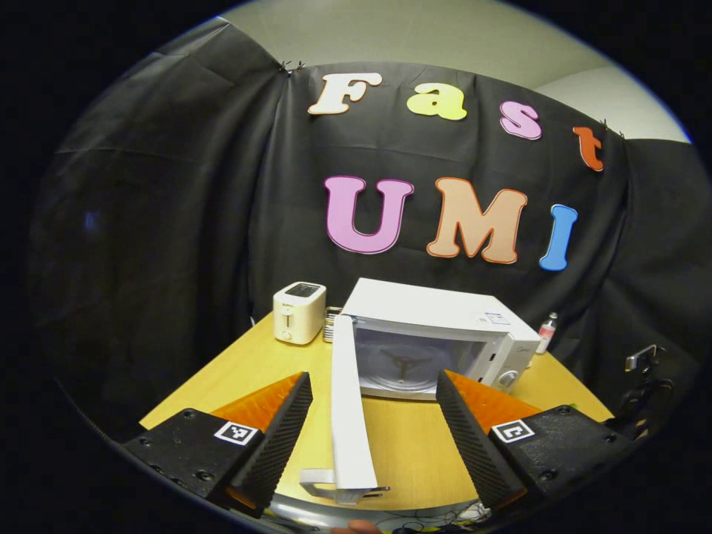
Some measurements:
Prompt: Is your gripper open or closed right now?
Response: It is open.

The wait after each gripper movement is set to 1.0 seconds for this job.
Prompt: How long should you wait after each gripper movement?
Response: You should wait 1.0 seconds after each gripper movement.

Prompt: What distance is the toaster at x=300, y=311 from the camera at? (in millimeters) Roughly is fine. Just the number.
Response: 615

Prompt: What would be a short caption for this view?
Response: Gripper facing an open white microwave

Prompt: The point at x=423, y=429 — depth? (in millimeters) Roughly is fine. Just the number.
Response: 350

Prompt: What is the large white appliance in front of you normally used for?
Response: It is normally used for heating or cooking food.

